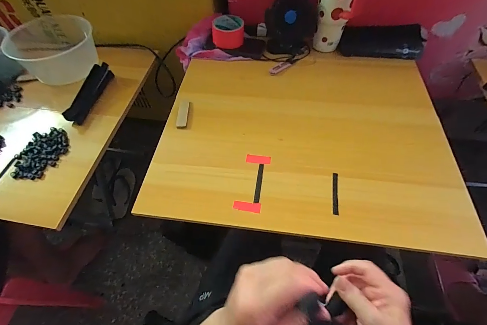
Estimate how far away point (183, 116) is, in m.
0.56
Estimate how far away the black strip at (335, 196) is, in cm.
45.1
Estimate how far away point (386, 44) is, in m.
0.62
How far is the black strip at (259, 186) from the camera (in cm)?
46.7
